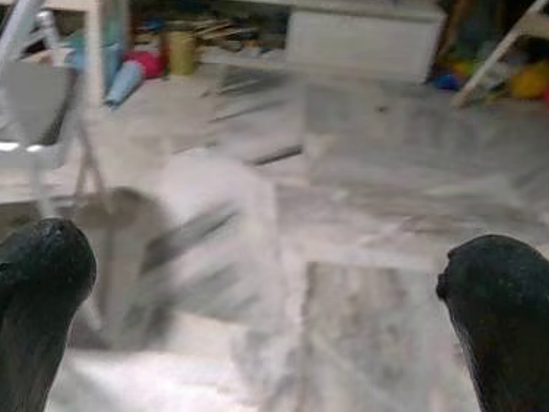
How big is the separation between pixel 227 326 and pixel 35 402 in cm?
112.0

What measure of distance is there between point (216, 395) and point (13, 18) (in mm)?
687

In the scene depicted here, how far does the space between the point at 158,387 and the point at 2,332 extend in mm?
1023

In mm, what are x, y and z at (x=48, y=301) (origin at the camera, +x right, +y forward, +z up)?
(-33, 82, -14)

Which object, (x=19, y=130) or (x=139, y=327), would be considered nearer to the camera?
(x=19, y=130)

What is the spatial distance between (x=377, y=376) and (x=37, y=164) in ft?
2.37

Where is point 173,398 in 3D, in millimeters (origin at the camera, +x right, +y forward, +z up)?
(-178, 1013, -336)

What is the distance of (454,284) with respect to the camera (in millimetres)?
101

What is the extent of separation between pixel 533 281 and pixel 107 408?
100.2 cm

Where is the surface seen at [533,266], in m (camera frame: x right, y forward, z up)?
(0.036, 0.086, -0.009)

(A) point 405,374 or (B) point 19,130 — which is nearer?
(B) point 19,130

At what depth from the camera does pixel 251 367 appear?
43.29 inches

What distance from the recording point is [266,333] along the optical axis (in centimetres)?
117.8

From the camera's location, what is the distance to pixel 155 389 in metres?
1.02

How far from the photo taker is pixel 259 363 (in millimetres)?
1113

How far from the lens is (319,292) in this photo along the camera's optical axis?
4.283 feet

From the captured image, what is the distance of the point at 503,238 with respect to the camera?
0.323ft

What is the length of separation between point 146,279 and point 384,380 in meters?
0.53

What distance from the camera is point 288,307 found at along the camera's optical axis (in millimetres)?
1254

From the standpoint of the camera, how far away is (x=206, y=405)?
3.314ft
